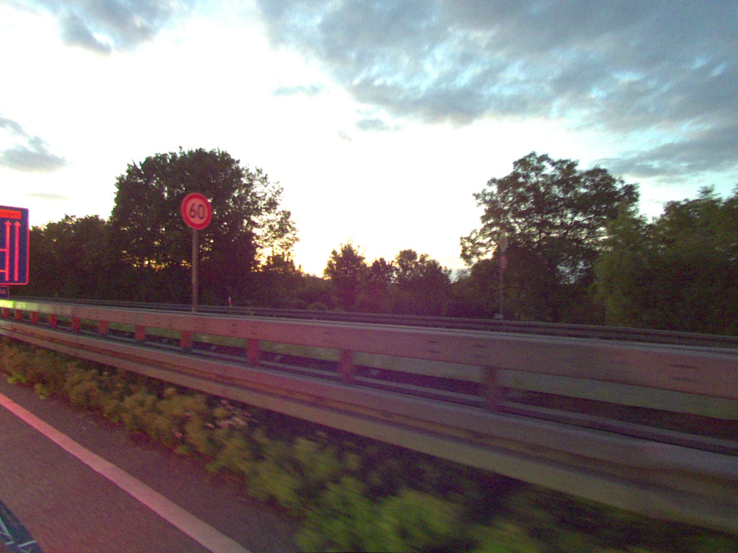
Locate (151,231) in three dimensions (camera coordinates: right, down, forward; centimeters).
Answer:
(-1574, -321, 3286)

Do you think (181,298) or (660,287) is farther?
(181,298)

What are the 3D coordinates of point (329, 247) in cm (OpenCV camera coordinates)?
(-358, -255, 4090)

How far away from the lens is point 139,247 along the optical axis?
3419 centimetres

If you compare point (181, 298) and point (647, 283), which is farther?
point (181, 298)

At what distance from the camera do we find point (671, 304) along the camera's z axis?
15668mm

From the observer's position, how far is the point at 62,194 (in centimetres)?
2002

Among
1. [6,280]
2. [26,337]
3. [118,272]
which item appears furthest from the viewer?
[118,272]

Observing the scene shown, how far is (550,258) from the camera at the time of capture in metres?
29.2

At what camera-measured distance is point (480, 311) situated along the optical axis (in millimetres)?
30489

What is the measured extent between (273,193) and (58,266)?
32601 mm

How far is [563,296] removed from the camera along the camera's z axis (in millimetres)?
29009

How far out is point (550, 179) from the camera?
1251 inches

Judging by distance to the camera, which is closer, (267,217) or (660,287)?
(660,287)

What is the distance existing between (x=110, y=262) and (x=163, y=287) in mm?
5898

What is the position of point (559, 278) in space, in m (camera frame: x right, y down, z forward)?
(12.05, 0.13, 29.49)

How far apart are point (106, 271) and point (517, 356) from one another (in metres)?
38.0

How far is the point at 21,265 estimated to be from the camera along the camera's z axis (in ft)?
63.8

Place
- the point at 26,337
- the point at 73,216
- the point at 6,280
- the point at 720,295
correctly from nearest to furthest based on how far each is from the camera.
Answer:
1. the point at 26,337
2. the point at 720,295
3. the point at 6,280
4. the point at 73,216

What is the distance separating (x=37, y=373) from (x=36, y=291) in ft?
213

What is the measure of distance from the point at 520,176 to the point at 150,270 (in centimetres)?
2936

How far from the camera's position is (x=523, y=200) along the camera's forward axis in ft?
100

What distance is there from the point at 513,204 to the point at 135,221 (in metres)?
28.4
